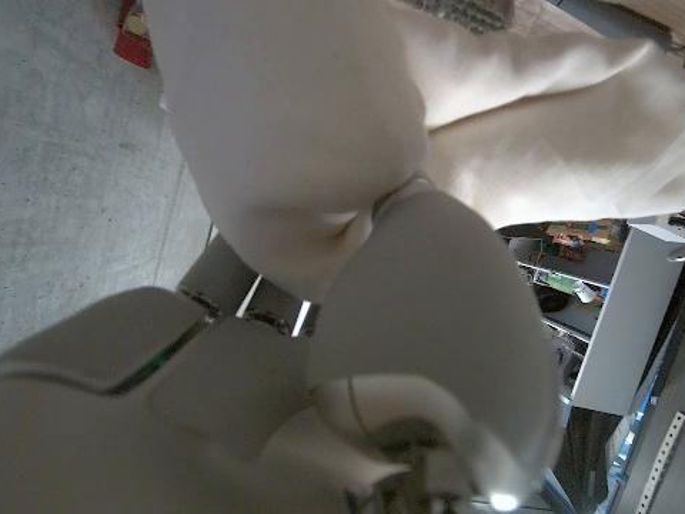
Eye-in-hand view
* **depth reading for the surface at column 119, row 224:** 45.5 inches
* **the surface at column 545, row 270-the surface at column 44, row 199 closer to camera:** the surface at column 44, row 199
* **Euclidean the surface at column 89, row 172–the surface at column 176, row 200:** 26.1 inches
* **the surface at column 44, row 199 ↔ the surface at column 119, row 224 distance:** 13.9 inches
